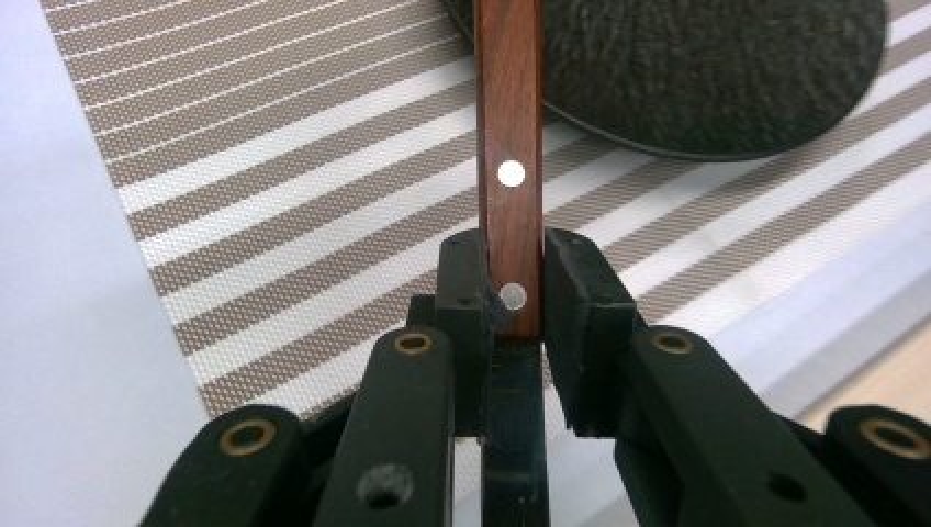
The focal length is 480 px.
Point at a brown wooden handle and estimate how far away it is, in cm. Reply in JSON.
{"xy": [508, 51], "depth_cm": 9.9}
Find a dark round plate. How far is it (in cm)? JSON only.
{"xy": [699, 80], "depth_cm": 20.3}
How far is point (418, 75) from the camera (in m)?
0.200
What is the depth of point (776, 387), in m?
0.172
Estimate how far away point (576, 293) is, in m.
0.079
